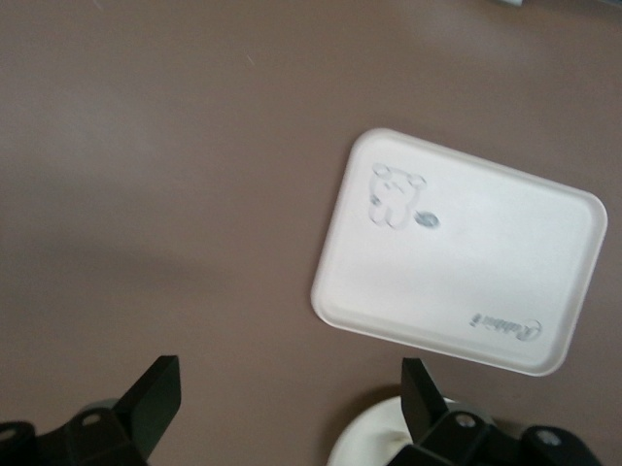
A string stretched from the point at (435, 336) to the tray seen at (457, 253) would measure 0.097 meters.
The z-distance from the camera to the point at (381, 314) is 0.419 meters.
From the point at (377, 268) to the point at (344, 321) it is 0.069 meters.
